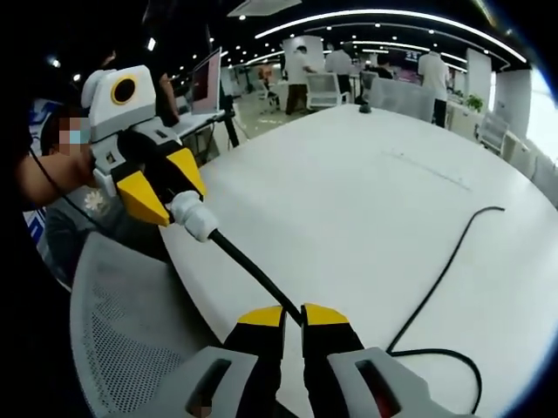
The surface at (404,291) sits 8in from the camera.
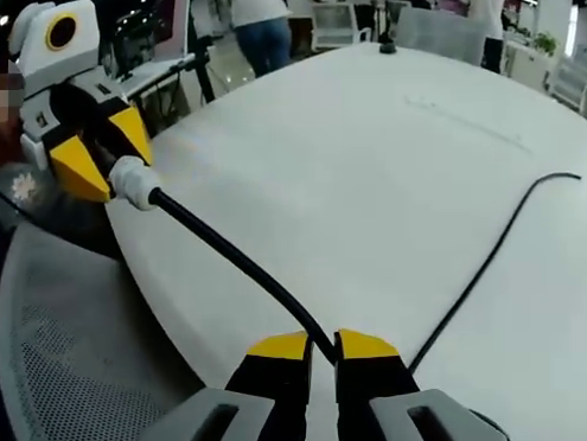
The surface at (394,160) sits 13in from the camera.
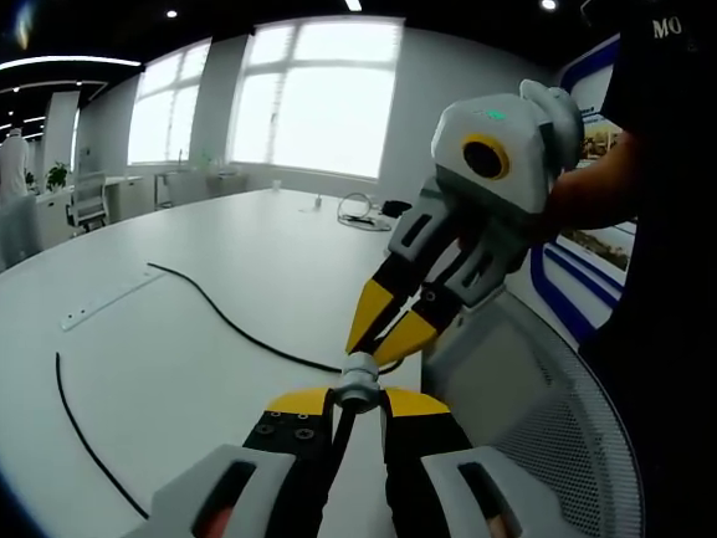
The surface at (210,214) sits 41in from the camera.
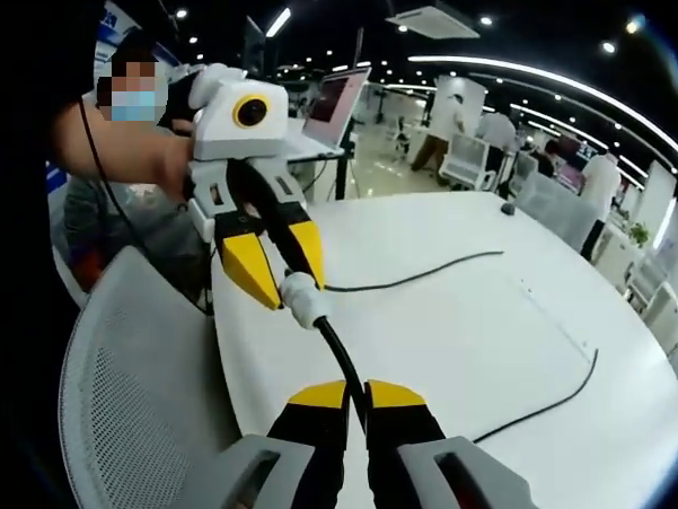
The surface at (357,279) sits 16in from the camera.
